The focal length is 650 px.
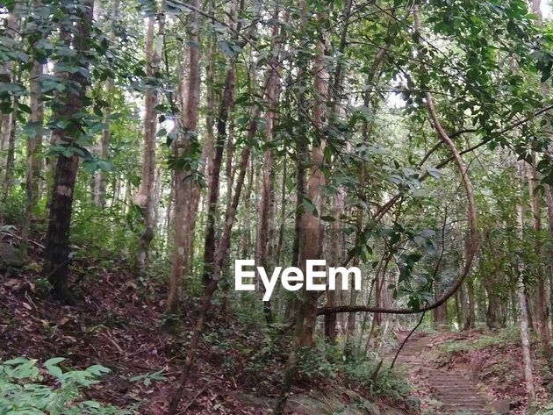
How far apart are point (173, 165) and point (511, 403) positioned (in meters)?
14.1

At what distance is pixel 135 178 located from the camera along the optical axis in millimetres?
14141

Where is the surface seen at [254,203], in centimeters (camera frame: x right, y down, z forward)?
(-52, -8, 1688)

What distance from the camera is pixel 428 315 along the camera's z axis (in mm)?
29380

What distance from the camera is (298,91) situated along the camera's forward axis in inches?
209

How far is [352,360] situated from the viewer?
30.2 ft

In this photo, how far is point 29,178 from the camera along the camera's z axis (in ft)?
22.4

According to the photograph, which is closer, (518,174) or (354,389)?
(354,389)

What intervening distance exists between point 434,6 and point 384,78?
2.24 metres

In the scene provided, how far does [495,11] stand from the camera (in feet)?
16.5

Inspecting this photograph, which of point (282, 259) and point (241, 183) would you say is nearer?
point (241, 183)

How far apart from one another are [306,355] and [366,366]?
2.00 m

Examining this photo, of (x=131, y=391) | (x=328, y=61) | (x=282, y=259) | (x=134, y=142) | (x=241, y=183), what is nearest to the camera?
(x=328, y=61)

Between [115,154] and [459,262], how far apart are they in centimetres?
516

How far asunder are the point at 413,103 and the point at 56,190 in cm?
389

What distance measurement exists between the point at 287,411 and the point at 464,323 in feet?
78.2

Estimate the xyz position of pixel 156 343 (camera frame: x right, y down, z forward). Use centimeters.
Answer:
(-130, 151, 732)

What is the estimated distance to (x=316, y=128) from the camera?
16.7 feet

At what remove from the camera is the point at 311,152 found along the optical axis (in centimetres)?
636

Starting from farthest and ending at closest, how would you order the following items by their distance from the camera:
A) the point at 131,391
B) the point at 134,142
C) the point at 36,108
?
the point at 134,142, the point at 36,108, the point at 131,391

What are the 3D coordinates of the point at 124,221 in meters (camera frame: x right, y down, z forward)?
(-2.27, 0.25, 10.41)

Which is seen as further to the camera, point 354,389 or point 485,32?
point 354,389

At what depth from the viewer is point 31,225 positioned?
8.91 meters
